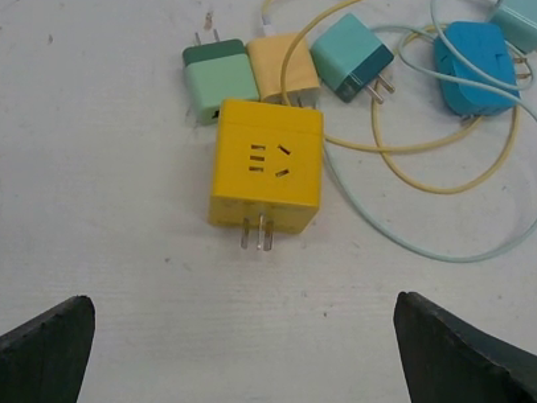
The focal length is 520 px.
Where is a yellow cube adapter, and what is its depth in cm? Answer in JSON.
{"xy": [267, 169], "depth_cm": 27.5}
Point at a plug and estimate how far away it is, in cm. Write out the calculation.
Location: (349, 54)
Opposite edges: (331, 89), (380, 40)
Span in pixels = sqrt((380 - 331)^2 + (89 - 40)^2) = 69 px
Actual span: about 4.6 cm
Depth = focal length * actual span / span in pixels = 520 * 4.6 / 69 = 34.7 cm
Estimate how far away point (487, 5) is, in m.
0.404
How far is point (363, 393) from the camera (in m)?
0.306
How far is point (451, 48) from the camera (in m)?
0.346
